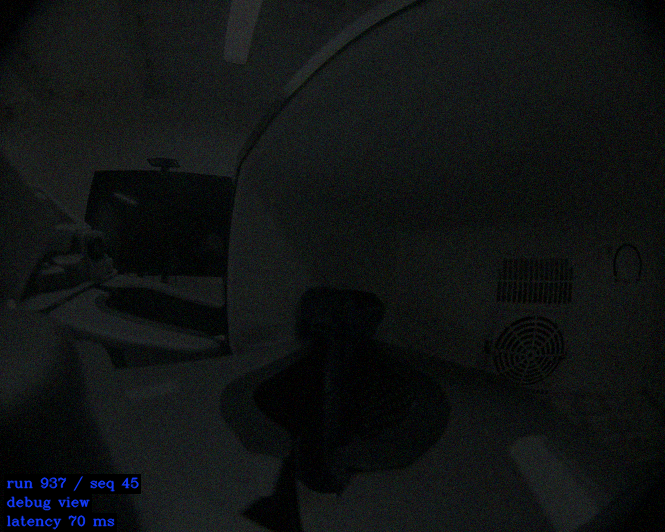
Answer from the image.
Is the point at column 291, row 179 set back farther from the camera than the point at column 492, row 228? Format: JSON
{"value": false}
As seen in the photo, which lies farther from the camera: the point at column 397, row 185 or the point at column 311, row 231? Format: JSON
{"value": "point at column 311, row 231"}
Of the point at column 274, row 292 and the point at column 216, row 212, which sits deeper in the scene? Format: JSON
{"value": "point at column 216, row 212"}
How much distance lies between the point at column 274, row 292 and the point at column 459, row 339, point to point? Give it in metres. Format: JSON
{"value_m": 0.211}
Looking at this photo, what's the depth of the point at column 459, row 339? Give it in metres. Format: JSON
{"value_m": 0.171}
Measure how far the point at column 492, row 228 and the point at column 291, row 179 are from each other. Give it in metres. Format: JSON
{"value_m": 0.209}
